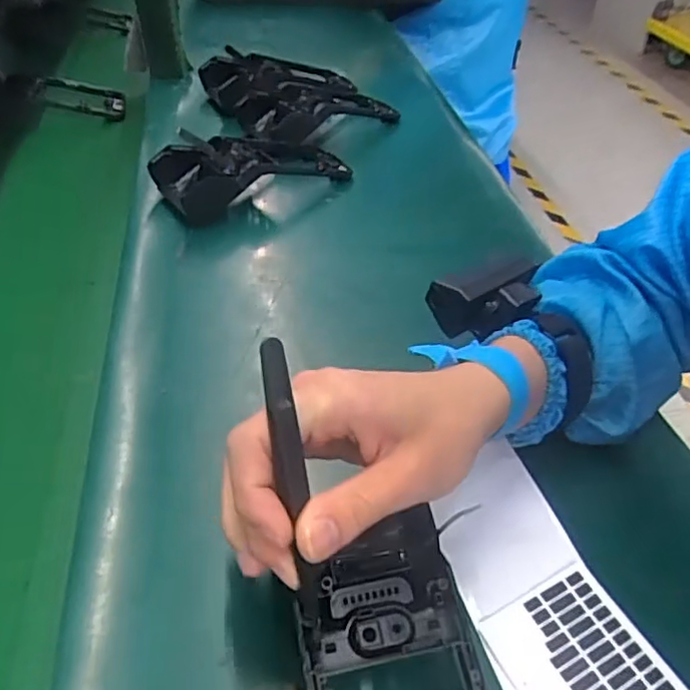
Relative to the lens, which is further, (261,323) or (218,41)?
(218,41)

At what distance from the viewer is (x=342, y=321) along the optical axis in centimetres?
46.9

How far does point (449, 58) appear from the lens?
1.237 m

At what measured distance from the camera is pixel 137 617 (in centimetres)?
29.7

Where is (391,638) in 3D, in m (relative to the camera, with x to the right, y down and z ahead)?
(0.020, 0.124, 0.265)

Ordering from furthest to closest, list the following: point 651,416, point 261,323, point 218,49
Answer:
point 218,49, point 261,323, point 651,416

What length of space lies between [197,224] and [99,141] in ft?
0.774

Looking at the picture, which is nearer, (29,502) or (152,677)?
(152,677)

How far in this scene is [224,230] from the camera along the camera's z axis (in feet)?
1.841

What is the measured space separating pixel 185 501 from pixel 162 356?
11.7 cm

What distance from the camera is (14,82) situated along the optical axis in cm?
71.1

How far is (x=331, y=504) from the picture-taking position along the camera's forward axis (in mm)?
243

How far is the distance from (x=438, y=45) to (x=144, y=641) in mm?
1215

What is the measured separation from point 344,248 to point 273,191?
12.7 centimetres

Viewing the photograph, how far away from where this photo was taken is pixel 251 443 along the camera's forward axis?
0.803 feet

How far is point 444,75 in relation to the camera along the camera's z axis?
1261 mm

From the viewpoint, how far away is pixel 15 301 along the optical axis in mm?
491

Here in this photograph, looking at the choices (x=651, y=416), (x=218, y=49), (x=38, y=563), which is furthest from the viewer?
(x=218, y=49)

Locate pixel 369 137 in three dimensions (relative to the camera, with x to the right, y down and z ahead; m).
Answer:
(0.028, -0.235, 0.710)

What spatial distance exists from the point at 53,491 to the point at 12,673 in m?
0.100

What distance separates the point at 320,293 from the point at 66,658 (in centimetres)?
29.5

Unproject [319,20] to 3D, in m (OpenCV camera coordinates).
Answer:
(-0.043, -0.546, 1.055)

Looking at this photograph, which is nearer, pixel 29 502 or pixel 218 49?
pixel 29 502
